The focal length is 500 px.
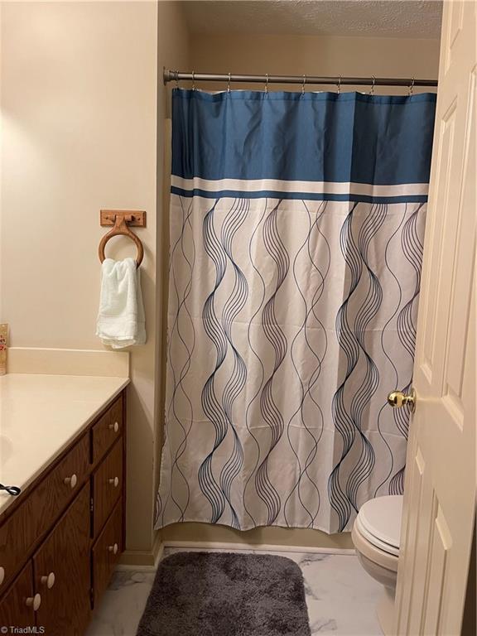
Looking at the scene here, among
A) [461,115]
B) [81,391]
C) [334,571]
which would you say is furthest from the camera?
[334,571]

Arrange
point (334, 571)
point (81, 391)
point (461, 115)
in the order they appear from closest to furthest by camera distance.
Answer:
point (461, 115)
point (81, 391)
point (334, 571)

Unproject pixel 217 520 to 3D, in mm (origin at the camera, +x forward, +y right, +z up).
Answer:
(2291, -96, -924)

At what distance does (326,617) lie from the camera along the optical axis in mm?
1898

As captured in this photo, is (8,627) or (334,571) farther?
(334,571)

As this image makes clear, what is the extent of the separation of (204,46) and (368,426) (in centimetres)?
198

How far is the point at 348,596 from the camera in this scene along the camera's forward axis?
79.5 inches

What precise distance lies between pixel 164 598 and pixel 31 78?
206 centimetres

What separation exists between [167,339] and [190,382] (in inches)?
8.4

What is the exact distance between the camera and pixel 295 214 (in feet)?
6.88

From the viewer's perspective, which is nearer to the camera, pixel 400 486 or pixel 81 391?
pixel 81 391

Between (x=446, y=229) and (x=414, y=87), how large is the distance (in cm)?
159

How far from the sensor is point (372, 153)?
2068 millimetres

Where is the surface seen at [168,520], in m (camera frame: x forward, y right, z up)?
(2.28, -0.32, -0.92)

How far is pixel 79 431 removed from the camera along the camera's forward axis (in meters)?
1.46

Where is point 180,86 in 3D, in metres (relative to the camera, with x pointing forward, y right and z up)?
(2.24, -0.26, 1.04)

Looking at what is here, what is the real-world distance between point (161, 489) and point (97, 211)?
1235 mm

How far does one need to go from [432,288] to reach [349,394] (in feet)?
3.38

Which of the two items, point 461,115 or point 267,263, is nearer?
point 461,115

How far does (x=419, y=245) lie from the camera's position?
2.09 meters

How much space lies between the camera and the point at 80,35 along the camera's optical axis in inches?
74.0

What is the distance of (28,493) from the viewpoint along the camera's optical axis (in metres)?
1.18

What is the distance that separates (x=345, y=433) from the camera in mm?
2207
